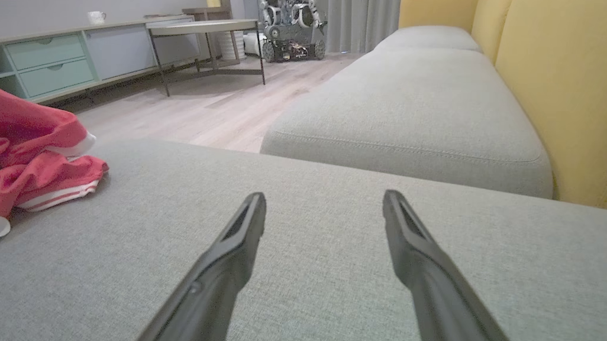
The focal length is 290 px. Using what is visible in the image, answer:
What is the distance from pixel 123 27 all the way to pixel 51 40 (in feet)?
1.647

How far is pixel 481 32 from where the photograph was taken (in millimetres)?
1609

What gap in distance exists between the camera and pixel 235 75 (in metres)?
2.715

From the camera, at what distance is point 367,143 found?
53.8 centimetres

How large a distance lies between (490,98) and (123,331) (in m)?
0.770

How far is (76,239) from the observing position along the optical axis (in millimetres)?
280

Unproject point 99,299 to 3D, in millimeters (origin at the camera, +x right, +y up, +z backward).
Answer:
(-151, -96, -217)

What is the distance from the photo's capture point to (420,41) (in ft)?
5.117

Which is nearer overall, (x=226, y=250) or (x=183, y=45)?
(x=226, y=250)

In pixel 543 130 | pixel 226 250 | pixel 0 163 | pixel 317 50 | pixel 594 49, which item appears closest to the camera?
pixel 226 250

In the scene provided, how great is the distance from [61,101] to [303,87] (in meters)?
1.754

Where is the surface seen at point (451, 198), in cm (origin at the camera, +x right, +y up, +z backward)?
(15.9, -3.0, -30.3)

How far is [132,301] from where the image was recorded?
0.698ft

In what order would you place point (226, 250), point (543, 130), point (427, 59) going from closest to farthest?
point (226, 250) → point (543, 130) → point (427, 59)

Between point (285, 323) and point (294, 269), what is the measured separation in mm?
45

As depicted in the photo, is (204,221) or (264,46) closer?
(204,221)

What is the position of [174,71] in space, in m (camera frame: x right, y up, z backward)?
(-1.244, 0.963, -2.902)

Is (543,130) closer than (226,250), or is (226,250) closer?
(226,250)

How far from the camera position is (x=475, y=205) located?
0.288 m

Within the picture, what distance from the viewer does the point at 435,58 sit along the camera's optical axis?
104.2 cm

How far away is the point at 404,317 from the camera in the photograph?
0.596 feet

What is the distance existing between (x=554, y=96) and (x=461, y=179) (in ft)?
0.956

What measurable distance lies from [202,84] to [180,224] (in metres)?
2.428
